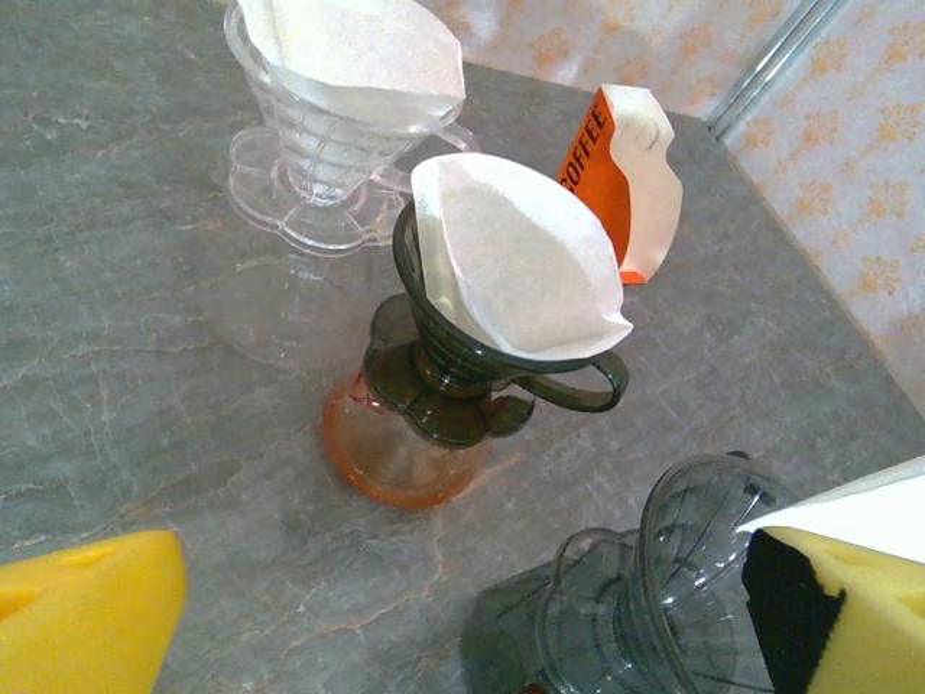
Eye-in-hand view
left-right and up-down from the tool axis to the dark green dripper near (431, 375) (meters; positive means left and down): +0.016, +0.064
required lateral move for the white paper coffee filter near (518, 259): right
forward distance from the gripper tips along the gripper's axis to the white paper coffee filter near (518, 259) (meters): 0.180
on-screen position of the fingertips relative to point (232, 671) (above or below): above
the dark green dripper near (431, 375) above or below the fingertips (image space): above
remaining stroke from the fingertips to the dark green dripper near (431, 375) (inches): 7.1
